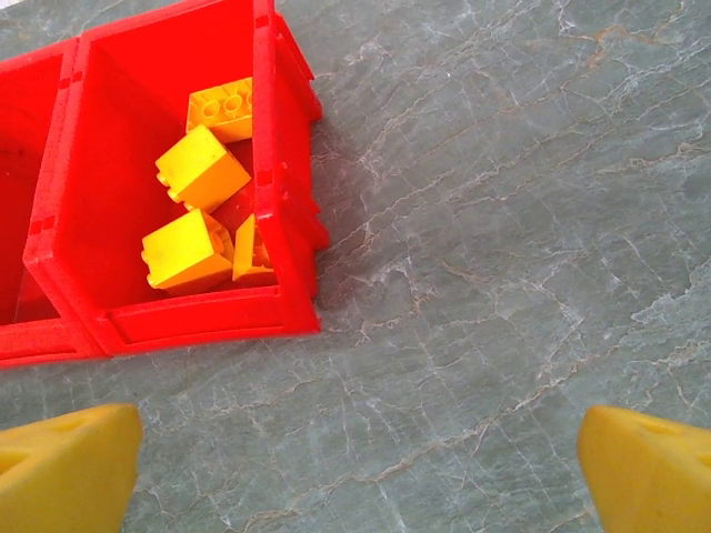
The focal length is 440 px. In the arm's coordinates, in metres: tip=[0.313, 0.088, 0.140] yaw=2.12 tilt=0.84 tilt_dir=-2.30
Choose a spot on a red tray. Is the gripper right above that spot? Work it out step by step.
Red tray: at (139, 66)
Where the gripper would land: (440, 422)
Offset right in the picture ≈ -0.159 m
Offset up in the picture ≈ 0.200 m
Picture right, in the arm's axes = (cos(yaw), sin(yaw)) = (cos(2.12), sin(2.12)) = (-0.522, 0.853)
Picture up, in the arm's axes = (-sin(yaw), cos(yaw)) = (-0.853, -0.522)
Move = offset right × picture right + offset up × picture up = -0.159 × (-0.522, 0.853) + 0.200 × (-0.853, -0.522) = (-0.088, -0.240) m
New position = tip + move = (0.313, 0.088) + (-0.088, -0.240) = (0.225, -0.152) m
Distance to move = √((-0.088)² + (-0.240)²) = 0.256 m
Lined up (within 0.02 m)? 0.256 ≥ 0.02, so no
